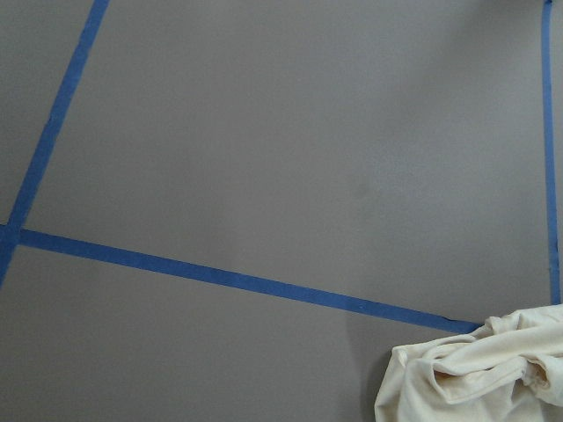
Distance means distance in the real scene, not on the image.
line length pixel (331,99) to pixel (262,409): 9.1 inches
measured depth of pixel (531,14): 16.2 inches
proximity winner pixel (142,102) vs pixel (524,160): Pixel (142,102)
